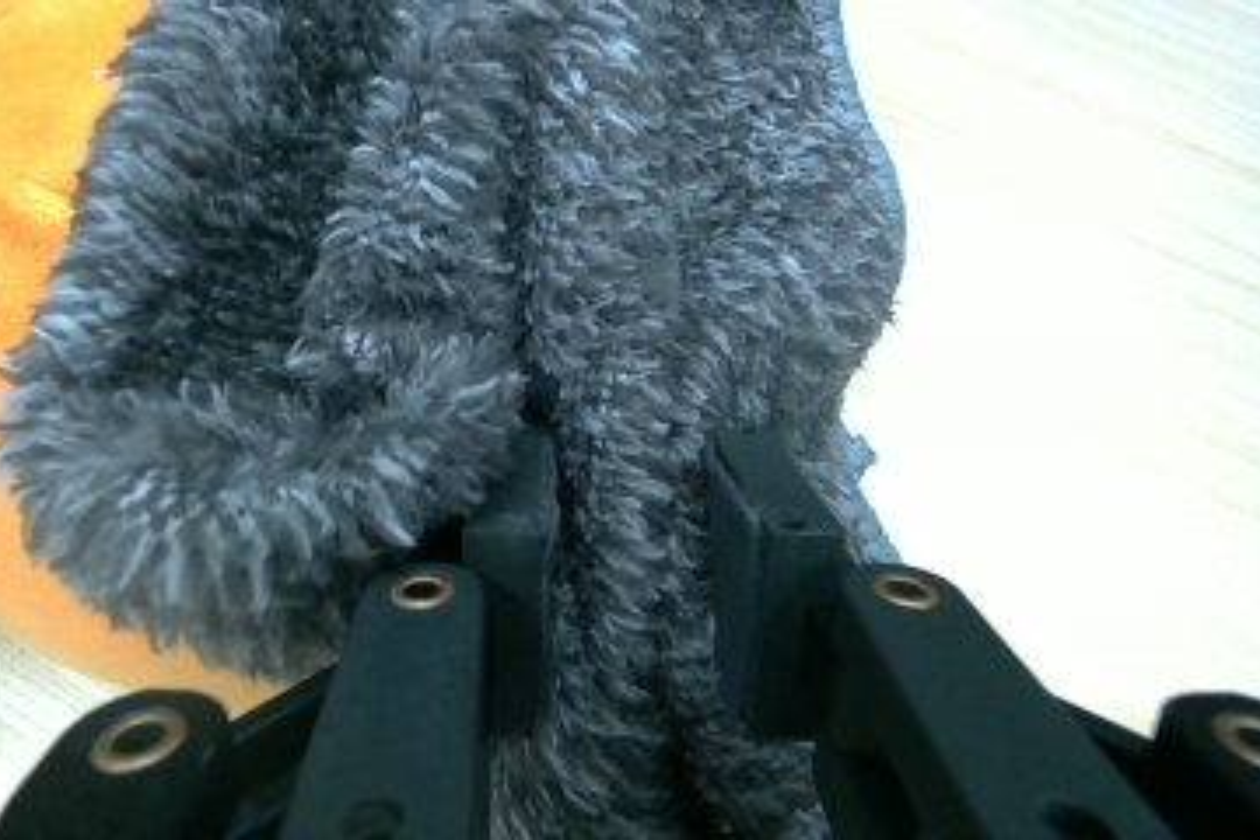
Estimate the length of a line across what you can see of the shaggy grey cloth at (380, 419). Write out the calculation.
True span ≈ 10.4 cm
Opposite edges: (1, 419), (838, 419)
Span in the image = 838 - 1 = 837 px
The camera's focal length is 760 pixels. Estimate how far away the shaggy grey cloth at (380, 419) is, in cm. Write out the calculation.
Distance = focal length × true span / span in the image = 760 × 10.4 / 837 = 9.4 cm
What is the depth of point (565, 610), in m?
0.091
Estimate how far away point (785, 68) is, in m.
0.114
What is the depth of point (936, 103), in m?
0.274
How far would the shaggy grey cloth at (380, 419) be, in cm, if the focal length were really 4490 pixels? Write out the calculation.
Distance = focal length × true span / span in the image = 4490 × 10.4 / 837 = 55.8 cm
